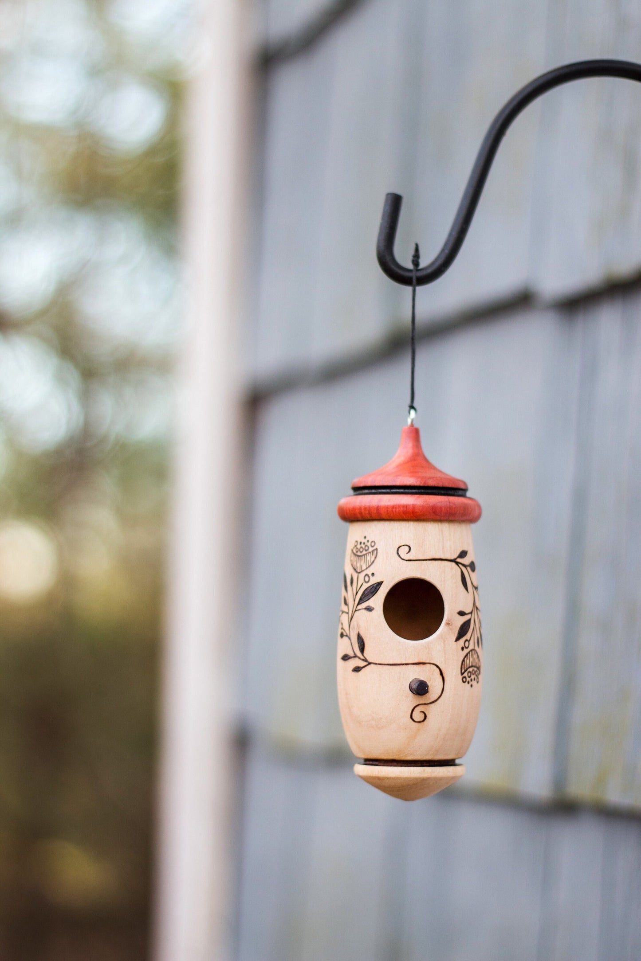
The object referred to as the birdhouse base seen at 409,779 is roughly 4.7 cm long.
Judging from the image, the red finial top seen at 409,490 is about 5.9 cm long.
